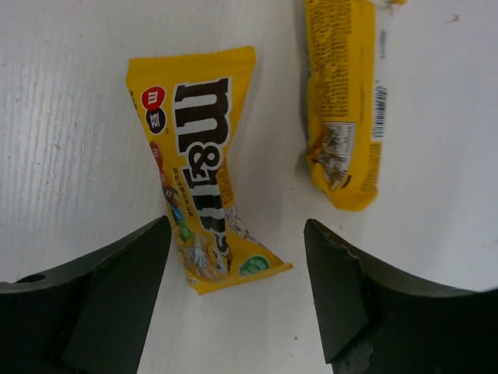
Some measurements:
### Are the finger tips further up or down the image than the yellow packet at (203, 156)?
Down.

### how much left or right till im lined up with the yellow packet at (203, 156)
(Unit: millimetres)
Left by 14 millimetres.

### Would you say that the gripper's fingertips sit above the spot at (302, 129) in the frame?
No.

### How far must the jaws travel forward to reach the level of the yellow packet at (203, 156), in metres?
0.015 metres.

